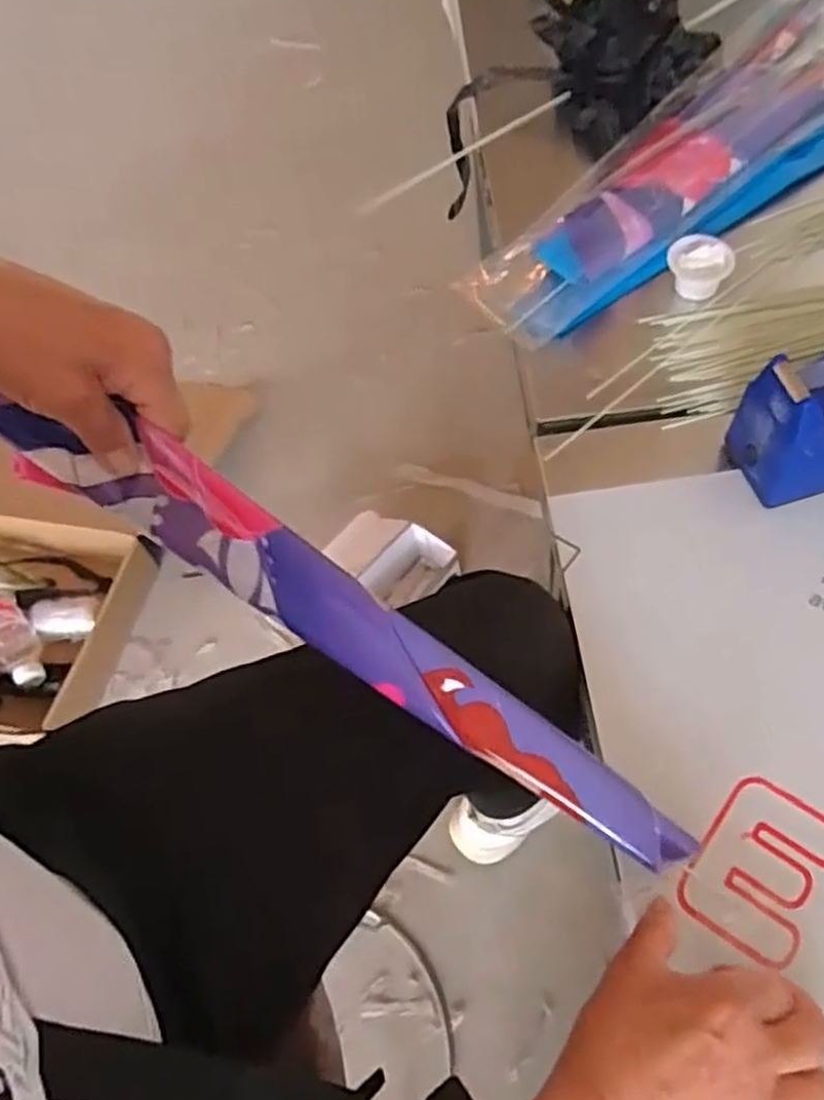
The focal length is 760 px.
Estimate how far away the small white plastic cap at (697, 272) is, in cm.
63.8
